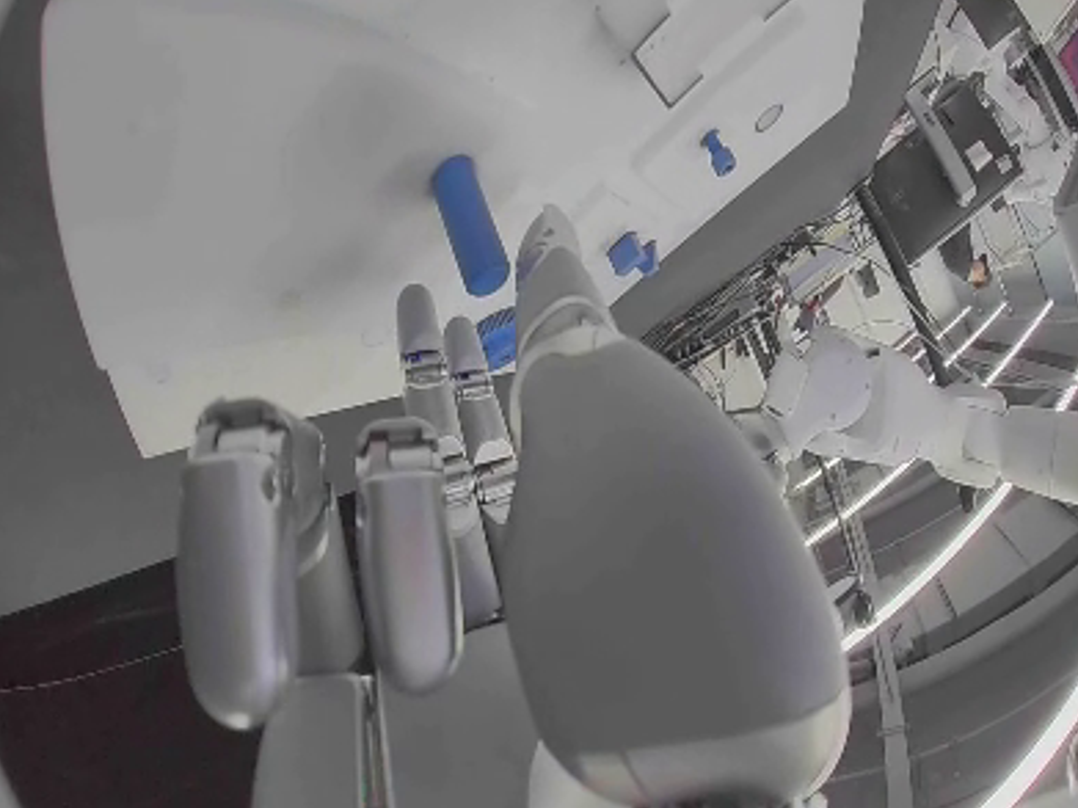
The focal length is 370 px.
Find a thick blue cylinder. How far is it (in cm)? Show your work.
Location: (472, 235)
Edges: (448, 161), (493, 294)
Size in pixels = sqrt((493 - 448)**2 + (294 - 161)**2) = 140 px
Actual size ~ 4.3 cm
Depth = focal length * actual size / size in pixels = 370 * 4.3 / 140 = 11.4 cm
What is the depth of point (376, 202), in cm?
12.2
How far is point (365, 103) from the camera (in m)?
0.088
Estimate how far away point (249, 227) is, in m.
0.093
